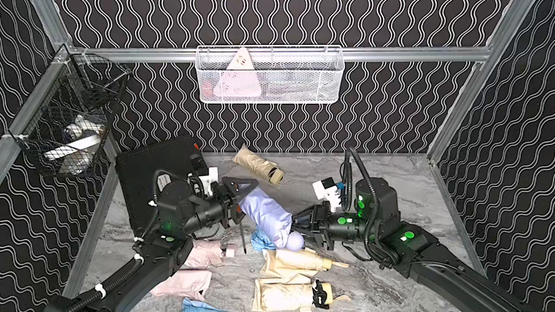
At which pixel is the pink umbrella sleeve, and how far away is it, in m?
(194, 284), 0.873 m
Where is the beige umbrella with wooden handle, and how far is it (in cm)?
(272, 294), 85.8 cm
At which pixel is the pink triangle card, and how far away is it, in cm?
(239, 79), 88.3 cm
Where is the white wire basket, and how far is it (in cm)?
(275, 71), 96.1 cm
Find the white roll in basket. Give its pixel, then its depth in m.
(82, 134), 0.867 m
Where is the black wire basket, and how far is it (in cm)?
(64, 128), 85.6 cm
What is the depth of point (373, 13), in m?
0.895
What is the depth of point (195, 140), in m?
1.210
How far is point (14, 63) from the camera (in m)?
0.758
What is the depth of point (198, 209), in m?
0.694
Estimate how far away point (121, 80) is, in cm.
93.7
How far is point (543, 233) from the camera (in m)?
0.764
